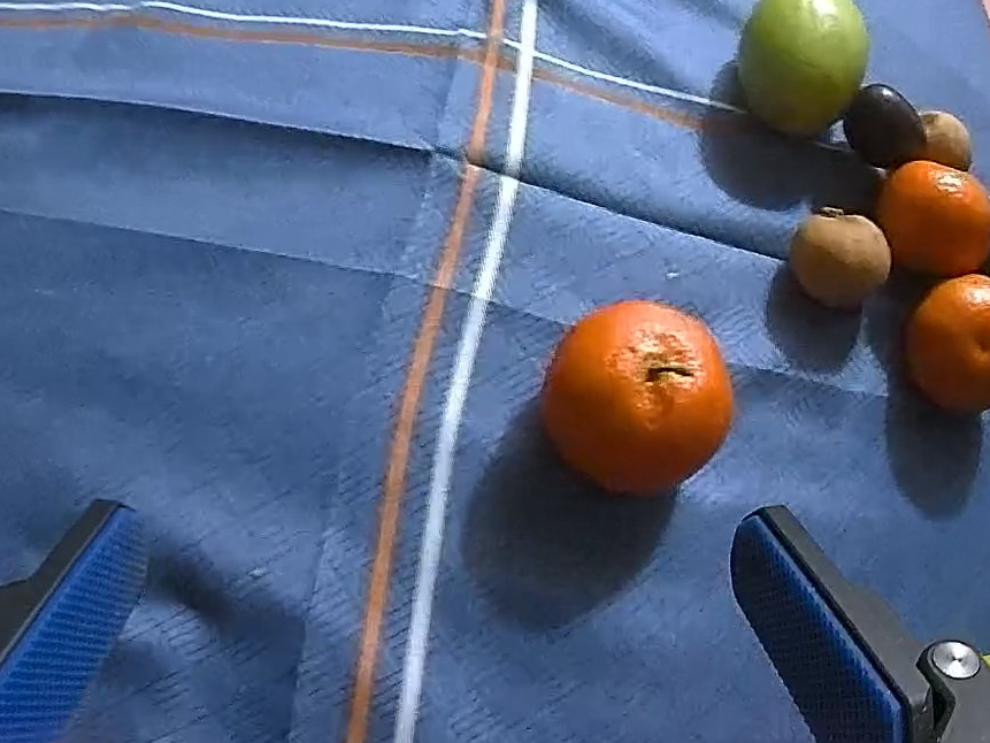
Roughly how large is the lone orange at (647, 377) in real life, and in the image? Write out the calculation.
True size ≈ 3.9 cm
Endpoints: (596, 486), (679, 310)
Apparent size = √((679 - 596)² + (486 - 310)²) = 195 px
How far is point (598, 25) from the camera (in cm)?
19.9
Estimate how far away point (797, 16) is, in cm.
16.5
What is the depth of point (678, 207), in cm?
17.7
